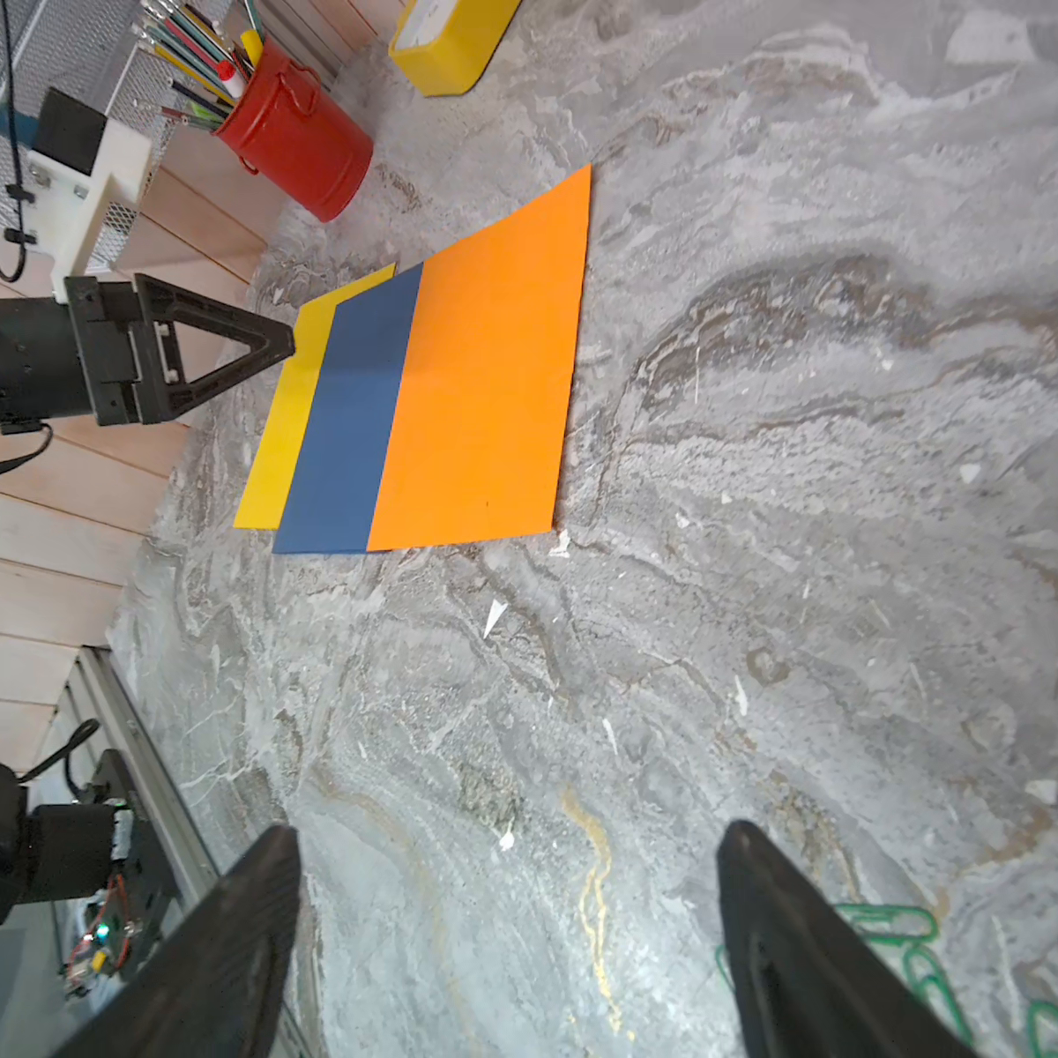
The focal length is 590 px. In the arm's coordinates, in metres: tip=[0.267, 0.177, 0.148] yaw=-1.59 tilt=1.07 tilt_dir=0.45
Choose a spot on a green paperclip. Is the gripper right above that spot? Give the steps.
Green paperclip: at (890, 923)
Where the gripper would land: (789, 837)
Offset right in the image ≈ 0.023 m
Offset up in the image ≈ -0.021 m
Image right, in the arm's axes = (cos(yaw), sin(yaw)) = (cos(-1.59), sin(-1.59)) = (-0.019, -1.000)
Image up, in the arm's axes = (-sin(yaw), cos(yaw)) = (1.000, -0.019)
Move = offset right × image right + offset up × image up = 0.023 × (-0.019, -1.000) + (-0.021) × (1.000, -0.019) = (-0.021, -0.023) m
New position = tip + move = (0.267, 0.177) + (-0.021, -0.023) = (0.246, 0.154) m
Length of the move = √((-0.021)² + (-0.023)²) = 0.031 m
Lined up (within 0.02 m)? 0.031 ≥ 0.02, so no
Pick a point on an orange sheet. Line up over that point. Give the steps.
Orange sheet: at (490, 354)
Where the gripper would land: (789, 837)
Offset right in the image ≈ -0.133 m
Offset up in the image ≈ 0.248 m
Image right, in the arm's axes = (cos(yaw), sin(yaw)) = (cos(-1.59), sin(-1.59)) = (-0.019, -1.000)
Image up, in the arm's axes = (-sin(yaw), cos(yaw)) = (1.000, -0.019)
Move = offset right × image right + offset up × image up = -0.133 × (-0.019, -1.000) + 0.248 × (1.000, -0.019) = (0.251, 0.128) m
New position = tip + move = (0.267, 0.177) + (0.251, 0.128) = (0.518, 0.305) m
Length of the move = √(0.251² + 0.128²) = 0.282 m
Lined up before the move (within 0.02 m)? 0.282 ≥ 0.02, so no
